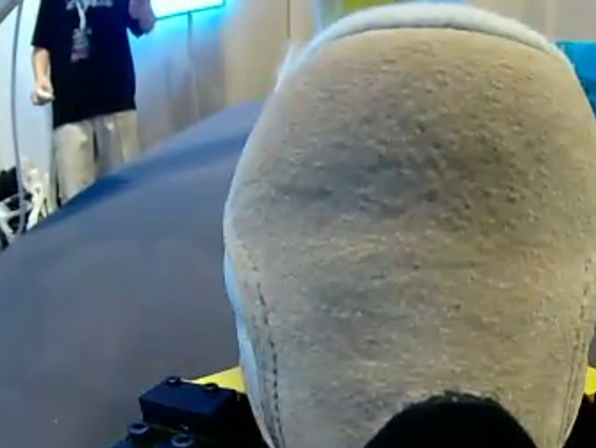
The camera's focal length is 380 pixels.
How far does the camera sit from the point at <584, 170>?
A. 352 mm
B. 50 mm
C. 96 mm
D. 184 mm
B
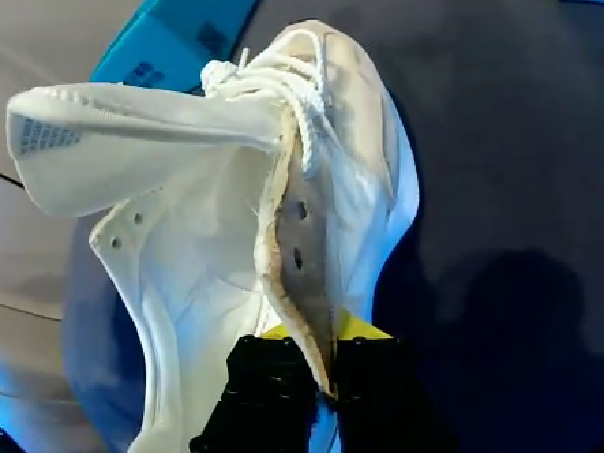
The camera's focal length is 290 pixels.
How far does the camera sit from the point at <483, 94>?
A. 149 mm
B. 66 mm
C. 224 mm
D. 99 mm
A
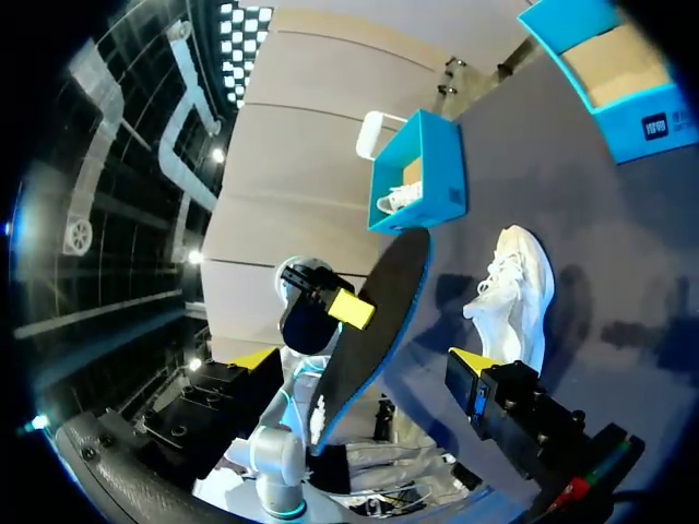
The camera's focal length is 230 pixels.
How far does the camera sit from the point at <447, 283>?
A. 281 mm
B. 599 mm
B
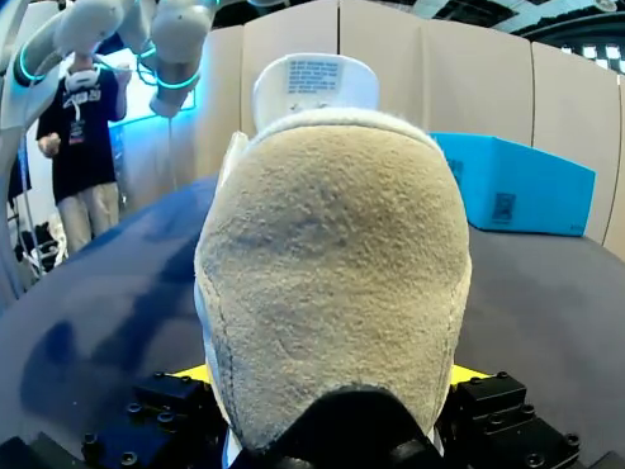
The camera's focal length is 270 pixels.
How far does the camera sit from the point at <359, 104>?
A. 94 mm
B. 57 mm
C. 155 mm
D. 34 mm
C
